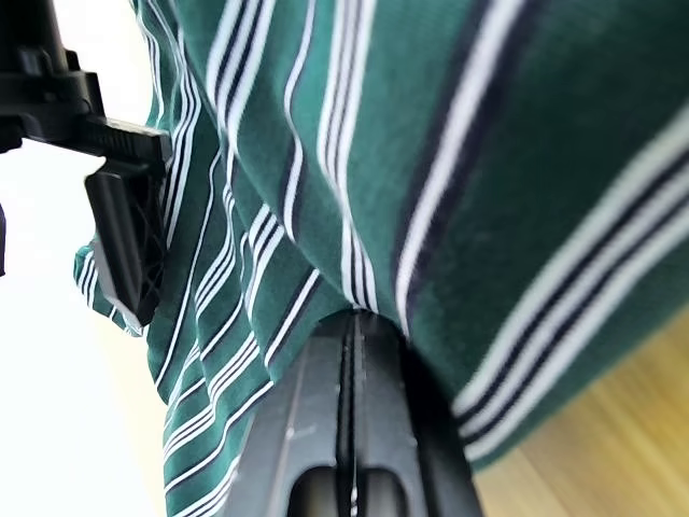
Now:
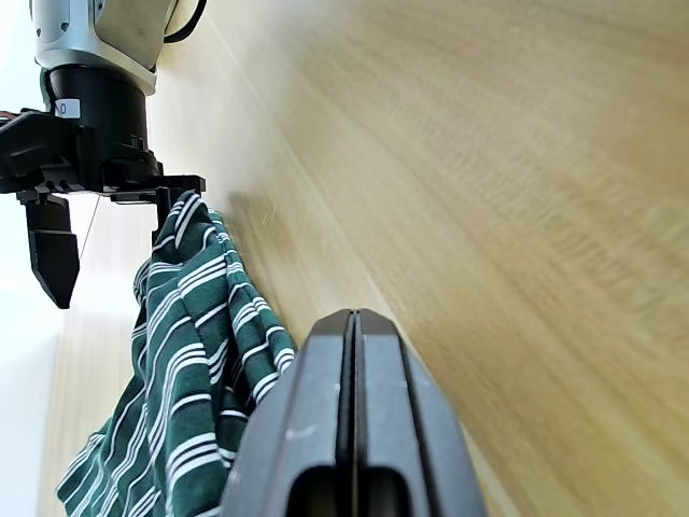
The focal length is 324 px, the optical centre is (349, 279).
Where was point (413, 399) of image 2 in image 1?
on the gripper
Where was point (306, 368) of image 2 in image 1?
on the gripper
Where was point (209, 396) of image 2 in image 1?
moved
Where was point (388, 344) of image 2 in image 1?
on the gripper
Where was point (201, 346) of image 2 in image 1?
moved
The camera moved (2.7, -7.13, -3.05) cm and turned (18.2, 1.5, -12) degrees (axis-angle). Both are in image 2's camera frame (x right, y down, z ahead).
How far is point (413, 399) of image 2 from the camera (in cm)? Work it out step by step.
Match in image 1: it moves with the camera, so can't triangulate
Estimated depth ≈ 6.3 cm
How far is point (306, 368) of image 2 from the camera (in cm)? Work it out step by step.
Match in image 1: it moves with the camera, so can't triangulate
Estimated depth ≈ 6.9 cm
